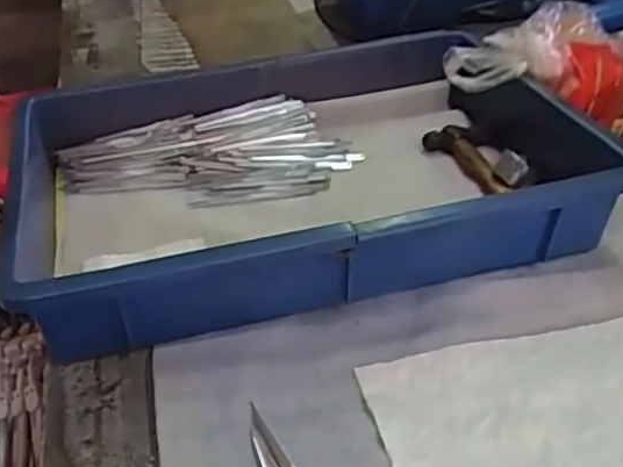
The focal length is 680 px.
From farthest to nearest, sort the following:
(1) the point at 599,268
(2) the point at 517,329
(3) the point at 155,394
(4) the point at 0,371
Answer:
1. (4) the point at 0,371
2. (1) the point at 599,268
3. (2) the point at 517,329
4. (3) the point at 155,394

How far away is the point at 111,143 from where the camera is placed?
61.3 centimetres

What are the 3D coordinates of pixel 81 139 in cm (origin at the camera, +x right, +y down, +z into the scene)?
(-21.3, -8.7, 62.2)

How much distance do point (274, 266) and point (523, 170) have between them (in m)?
0.24

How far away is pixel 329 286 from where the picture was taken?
0.45 m

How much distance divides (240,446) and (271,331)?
8.9 centimetres

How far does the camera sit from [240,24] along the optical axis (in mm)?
928

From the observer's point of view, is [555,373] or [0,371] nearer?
[555,373]

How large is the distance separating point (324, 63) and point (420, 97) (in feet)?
0.34

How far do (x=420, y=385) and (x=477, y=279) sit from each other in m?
0.11

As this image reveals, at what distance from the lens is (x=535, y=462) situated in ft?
1.20

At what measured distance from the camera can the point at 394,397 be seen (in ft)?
1.33

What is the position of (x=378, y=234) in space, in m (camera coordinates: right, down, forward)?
(0.041, 0.001, 0.423)

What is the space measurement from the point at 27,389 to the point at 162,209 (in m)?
0.19

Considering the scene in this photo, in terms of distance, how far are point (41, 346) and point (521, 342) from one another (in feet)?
1.29

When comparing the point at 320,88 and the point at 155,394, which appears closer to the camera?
the point at 155,394

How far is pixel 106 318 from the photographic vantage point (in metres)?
0.40

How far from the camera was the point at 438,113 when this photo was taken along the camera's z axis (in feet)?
2.21

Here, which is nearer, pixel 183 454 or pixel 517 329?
pixel 183 454

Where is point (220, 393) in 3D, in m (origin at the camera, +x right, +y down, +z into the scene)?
(-0.055, 0.097, 0.404)

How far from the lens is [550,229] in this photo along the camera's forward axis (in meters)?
0.47

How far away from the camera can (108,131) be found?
0.63m

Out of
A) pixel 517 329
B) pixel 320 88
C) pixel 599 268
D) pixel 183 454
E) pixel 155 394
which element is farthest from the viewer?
pixel 320 88
